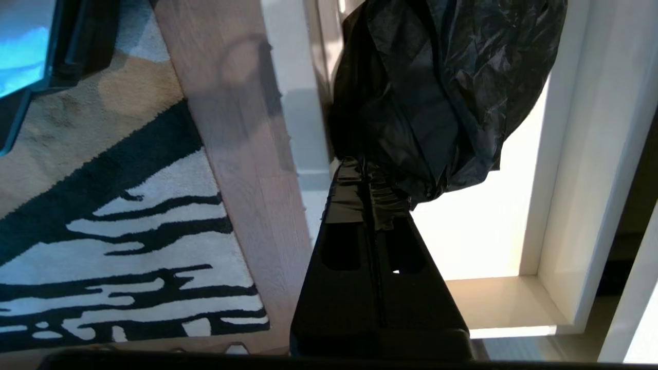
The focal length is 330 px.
### So how far away from us is the striped rug at x=102, y=221 in this picture? I need it in millimeters. Just the number.
706

### Compare the depth of the point at x=206, y=30 and the point at x=628, y=42; which is closer to the camera?
point at x=628, y=42

### Which one is more in the foreground, the point at x=39, y=80 or the point at x=384, y=33?
point at x=384, y=33

### What distance is the point at x=609, y=38 from the camera at? I need it in millimeters. Just the number.
215

